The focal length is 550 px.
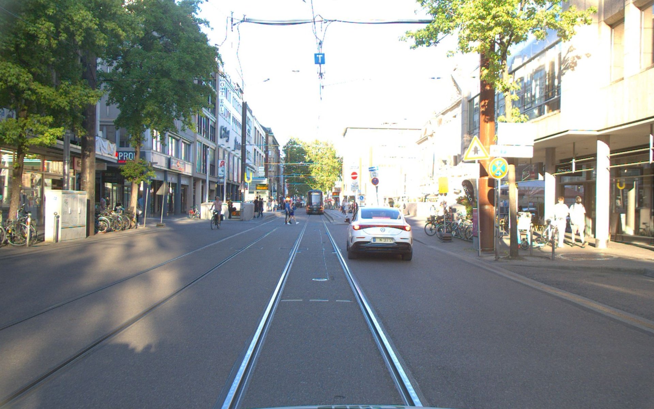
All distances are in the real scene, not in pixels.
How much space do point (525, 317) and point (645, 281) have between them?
562 cm

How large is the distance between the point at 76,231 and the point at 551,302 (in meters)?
15.9

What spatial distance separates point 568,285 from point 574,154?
17.4 m

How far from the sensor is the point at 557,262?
14513 mm

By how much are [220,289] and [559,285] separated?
689 centimetres

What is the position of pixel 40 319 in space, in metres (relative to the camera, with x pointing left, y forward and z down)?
(3.90, 7.35, 1.51)

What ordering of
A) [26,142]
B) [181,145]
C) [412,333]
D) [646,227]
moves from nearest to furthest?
[412,333] < [26,142] < [646,227] < [181,145]

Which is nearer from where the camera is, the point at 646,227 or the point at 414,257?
the point at 414,257

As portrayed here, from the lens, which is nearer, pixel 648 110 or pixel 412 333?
pixel 412 333

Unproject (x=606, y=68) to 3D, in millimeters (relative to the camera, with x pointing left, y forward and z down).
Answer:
(-9347, 18755, -4303)

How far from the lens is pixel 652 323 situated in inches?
303

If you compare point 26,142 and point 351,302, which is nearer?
point 351,302

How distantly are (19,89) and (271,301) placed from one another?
10.8 meters

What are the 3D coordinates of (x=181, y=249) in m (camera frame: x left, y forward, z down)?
(4.95, 17.98, 1.50)

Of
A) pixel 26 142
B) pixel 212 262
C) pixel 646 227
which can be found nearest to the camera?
pixel 212 262

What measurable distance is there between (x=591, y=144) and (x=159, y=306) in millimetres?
19878

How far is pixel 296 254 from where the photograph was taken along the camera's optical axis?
17.3m

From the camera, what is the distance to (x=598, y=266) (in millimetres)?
13531

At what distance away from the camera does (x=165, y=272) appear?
1235 cm

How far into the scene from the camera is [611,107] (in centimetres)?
1817

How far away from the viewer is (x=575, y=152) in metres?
25.8

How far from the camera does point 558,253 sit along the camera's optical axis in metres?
17.3

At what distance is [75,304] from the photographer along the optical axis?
846 cm
